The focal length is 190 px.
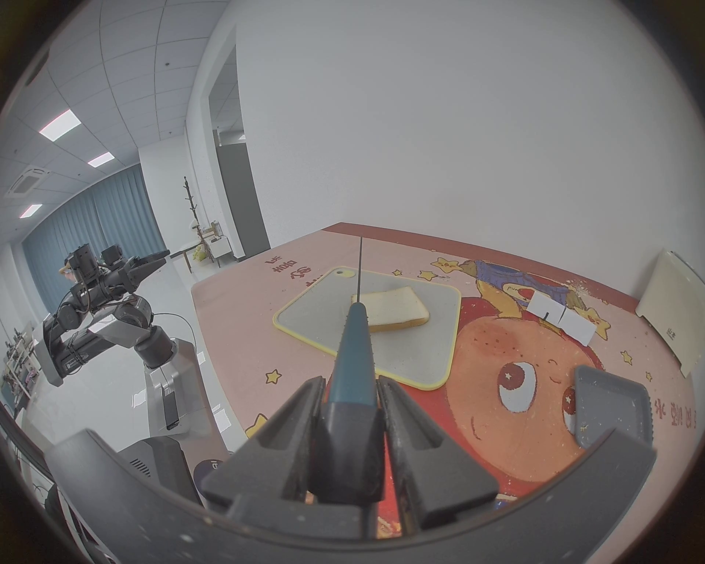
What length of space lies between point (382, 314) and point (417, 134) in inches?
19.49

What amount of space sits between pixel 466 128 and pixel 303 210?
783mm

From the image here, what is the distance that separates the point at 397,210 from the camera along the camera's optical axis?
584 mm

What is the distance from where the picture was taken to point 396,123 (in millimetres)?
442

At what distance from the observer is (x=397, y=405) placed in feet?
0.21

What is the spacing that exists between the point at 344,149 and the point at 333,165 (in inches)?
3.09

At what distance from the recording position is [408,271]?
0.38 m

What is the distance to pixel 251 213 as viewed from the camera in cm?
238.7

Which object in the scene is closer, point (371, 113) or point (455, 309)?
point (455, 309)

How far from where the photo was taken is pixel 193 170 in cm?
262.9

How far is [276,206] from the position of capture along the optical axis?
1.09 meters

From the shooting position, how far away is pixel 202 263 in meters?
2.77

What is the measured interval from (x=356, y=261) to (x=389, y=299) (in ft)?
0.58

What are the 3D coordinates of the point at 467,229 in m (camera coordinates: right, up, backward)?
(0.313, 0.144, -0.460)

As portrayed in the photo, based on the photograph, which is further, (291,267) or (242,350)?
(291,267)

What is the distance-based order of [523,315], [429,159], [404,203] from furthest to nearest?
[404,203] > [429,159] > [523,315]

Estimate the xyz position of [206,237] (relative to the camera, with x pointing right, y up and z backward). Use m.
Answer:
(-2.286, 0.704, -2.522)

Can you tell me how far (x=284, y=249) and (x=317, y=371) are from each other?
0.45 metres

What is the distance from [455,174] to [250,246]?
2.78 metres

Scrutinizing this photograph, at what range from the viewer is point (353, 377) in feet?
0.24

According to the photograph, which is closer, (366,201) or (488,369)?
(488,369)

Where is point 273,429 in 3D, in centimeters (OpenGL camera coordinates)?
(-2.7, -5.0, -5.2)

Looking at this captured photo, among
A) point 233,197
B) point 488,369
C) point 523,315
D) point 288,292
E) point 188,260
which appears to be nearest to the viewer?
point 488,369
